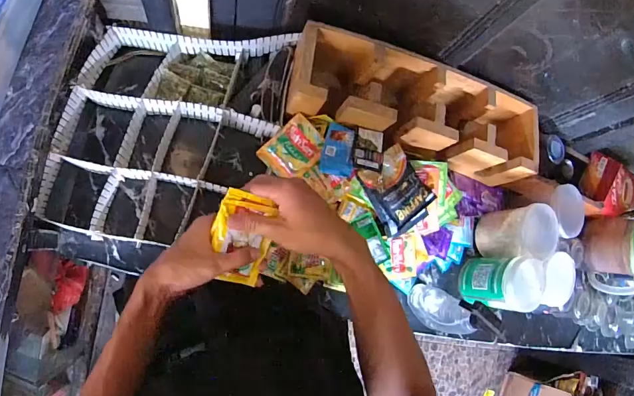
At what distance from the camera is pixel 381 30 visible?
689 millimetres

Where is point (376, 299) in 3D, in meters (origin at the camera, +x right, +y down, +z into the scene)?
(0.068, 0.107, 0.432)

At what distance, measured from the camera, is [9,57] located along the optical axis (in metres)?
0.410

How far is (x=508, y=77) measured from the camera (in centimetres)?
68.7

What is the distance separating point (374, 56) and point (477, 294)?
17.61 inches

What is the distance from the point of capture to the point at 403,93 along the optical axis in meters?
0.765

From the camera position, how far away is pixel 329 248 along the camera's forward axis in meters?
0.444

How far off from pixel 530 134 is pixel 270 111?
48.6 centimetres

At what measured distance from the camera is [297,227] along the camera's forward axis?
0.444 m

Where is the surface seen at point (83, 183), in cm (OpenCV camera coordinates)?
(-38.9, -2.6, 60.6)

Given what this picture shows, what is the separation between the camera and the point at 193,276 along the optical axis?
0.428 m

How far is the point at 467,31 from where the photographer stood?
550 millimetres

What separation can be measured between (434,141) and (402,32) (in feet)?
0.691

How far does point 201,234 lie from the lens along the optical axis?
0.457m

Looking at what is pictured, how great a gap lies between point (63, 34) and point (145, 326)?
42.5 centimetres

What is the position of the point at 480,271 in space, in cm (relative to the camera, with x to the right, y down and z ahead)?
(31.2, 13.1, 71.1)
